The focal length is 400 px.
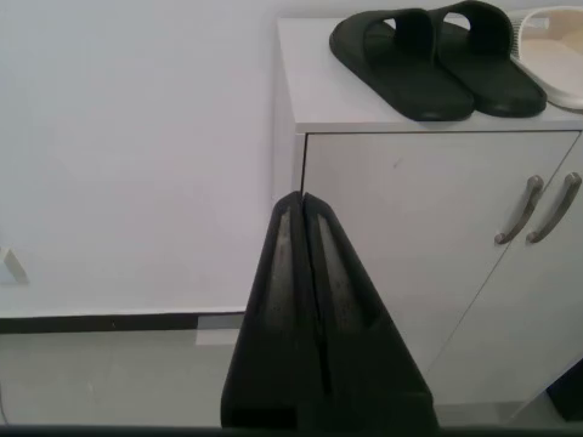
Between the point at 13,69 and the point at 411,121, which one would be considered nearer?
the point at 411,121

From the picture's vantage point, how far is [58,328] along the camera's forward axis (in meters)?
0.83

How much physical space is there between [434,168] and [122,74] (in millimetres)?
406

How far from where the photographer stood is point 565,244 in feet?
1.41

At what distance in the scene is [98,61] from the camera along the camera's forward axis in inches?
19.28

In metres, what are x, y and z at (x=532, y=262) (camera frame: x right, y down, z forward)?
(0.263, 0.049, 0.446)

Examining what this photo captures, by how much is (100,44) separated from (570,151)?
20.31 inches

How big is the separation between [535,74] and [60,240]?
71.8cm

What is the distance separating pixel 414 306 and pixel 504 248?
0.396 feet

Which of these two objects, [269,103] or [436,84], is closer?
[436,84]

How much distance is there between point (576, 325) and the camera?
54.9 centimetres

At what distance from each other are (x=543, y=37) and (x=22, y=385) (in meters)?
1.03

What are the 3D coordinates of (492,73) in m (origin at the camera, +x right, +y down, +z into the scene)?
(0.162, -0.118, 0.330)

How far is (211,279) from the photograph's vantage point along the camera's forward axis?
0.79 m

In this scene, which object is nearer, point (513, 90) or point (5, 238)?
point (513, 90)

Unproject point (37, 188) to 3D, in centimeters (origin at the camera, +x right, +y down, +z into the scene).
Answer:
(-40.2, -4.7, 59.9)

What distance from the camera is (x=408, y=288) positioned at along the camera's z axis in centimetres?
45.4

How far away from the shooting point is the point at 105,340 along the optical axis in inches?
33.28

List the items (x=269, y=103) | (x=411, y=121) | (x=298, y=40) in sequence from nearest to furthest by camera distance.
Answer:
1. (x=411, y=121)
2. (x=298, y=40)
3. (x=269, y=103)

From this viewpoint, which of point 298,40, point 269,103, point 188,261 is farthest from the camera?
point 188,261

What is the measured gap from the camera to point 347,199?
350 millimetres

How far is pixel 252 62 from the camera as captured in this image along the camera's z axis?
0.51 meters

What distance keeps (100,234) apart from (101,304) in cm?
20.7
